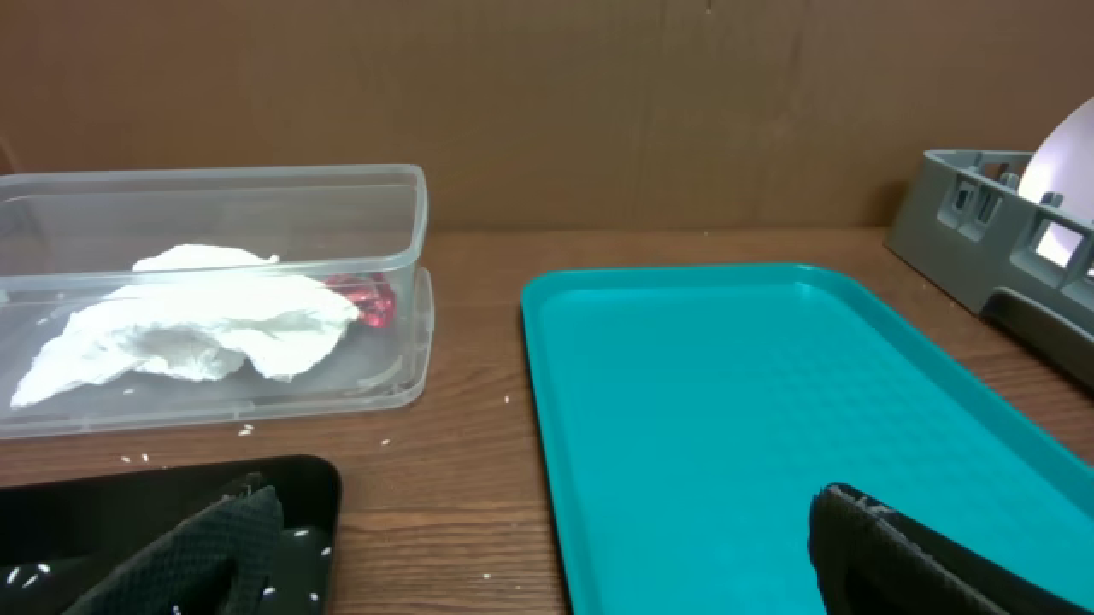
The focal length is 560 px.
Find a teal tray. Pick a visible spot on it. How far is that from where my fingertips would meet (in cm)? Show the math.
Where the fingertips would meet: pixel (543, 505), depth ≈ 9.5 cm
Teal tray: pixel (742, 386), depth ≈ 38.8 cm
Ahead = object depth - fingertip depth = 38.8 - 9.5 = 29.3 cm
Right of the fingertips ≈ 13.7 cm
Down from the fingertips ≈ 2.1 cm
Distance = √(ahead² + right² + down²) = √(29.3² + 13.7² + 2.1²) = 32.4 cm
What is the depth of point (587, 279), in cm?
49.7
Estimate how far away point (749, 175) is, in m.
0.617
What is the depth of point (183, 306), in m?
0.340
